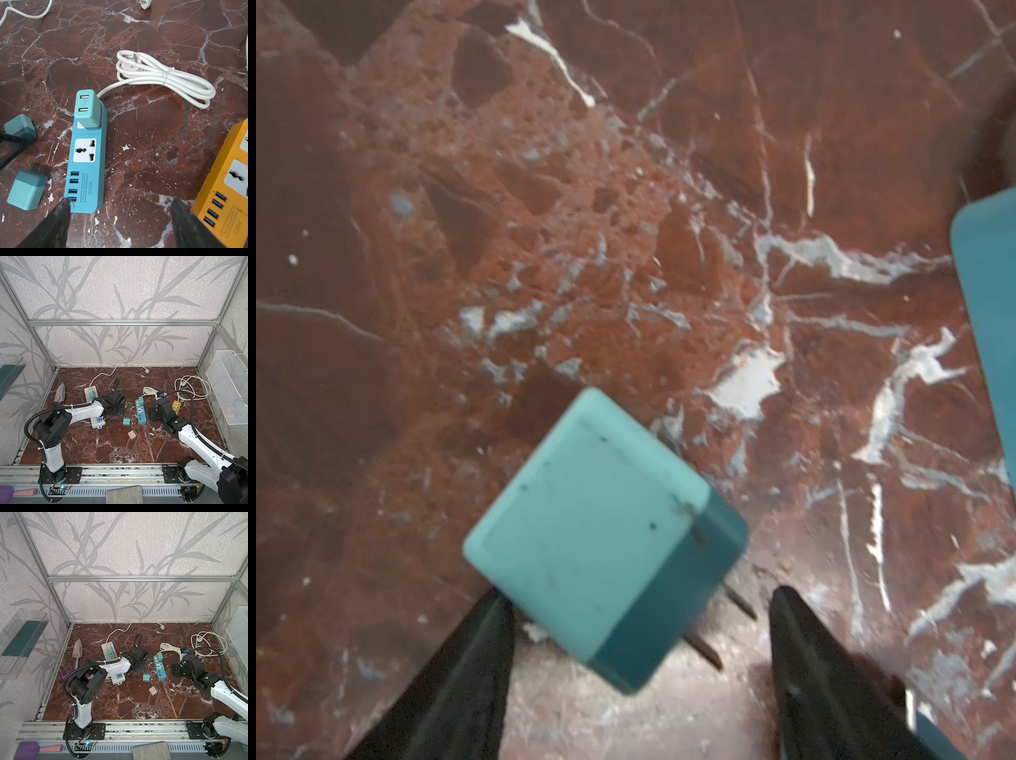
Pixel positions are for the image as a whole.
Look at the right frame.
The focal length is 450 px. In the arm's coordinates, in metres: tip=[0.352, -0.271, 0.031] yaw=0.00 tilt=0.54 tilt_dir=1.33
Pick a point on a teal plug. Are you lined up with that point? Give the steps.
Teal plug: pixel (603, 535)
Spot straight below the gripper: (641, 611)
Offset right in the image ≈ -0.008 m
Offset up in the image ≈ 0.018 m
Image right, in the arm's axes = (cos(yaw), sin(yaw)) = (cos(0.00), sin(0.00)) = (1.000, 0.000)
Image up, in the arm's axes = (-sin(yaw), cos(yaw)) = (0.000, 1.000)
Move = offset right × image right + offset up × image up = -0.008 × (1.000, 0.000) + 0.018 × (0.000, 1.000) = (-0.008, 0.018) m
Target = tip + move = (0.352, -0.271) + (-0.008, 0.018) = (0.344, -0.253) m
Distance to move = √((-0.008)² + 0.018²) = 0.01970 m
Lined up (within 0.02 m)? 0.01970 < 0.02, so yes
